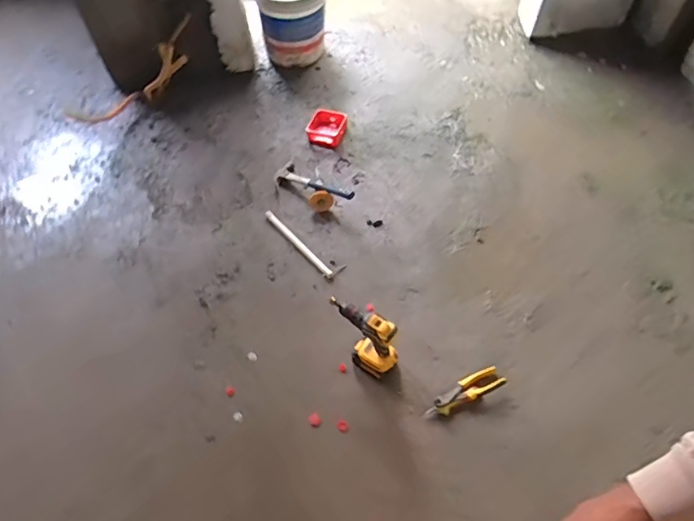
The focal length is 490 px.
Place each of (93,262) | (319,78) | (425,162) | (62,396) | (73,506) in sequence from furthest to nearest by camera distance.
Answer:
(319,78) > (425,162) > (93,262) > (62,396) > (73,506)

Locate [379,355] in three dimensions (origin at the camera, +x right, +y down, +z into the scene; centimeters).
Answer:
(8.3, 24.6, 131.4)

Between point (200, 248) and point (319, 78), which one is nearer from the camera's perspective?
point (200, 248)

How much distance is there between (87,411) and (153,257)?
48.4 centimetres

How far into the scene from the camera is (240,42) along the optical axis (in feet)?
6.147

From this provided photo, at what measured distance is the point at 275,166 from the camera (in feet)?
5.805

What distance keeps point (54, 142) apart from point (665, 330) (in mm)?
2104

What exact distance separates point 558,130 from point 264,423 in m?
1.408

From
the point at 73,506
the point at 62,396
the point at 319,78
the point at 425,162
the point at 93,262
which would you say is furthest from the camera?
the point at 319,78

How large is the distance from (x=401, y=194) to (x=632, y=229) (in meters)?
0.738

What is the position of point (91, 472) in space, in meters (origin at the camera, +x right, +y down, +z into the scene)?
(-0.661, 0.547, 1.268)

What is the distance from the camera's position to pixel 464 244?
1.593 m

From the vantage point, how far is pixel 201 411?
1345 mm

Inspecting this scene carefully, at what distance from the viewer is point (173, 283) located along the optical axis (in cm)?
152.4

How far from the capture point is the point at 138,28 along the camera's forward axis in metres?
1.747

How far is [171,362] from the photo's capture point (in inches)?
55.88

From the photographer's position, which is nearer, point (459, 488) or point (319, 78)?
point (459, 488)

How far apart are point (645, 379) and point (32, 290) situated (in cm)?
174.3

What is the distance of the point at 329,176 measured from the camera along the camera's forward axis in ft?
5.748

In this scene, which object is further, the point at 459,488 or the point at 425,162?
the point at 425,162

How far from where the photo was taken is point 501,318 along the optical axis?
1504 millimetres

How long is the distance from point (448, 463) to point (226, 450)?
1.845 ft

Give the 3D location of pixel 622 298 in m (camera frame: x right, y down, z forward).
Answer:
(0.752, 0.101, 1.416)
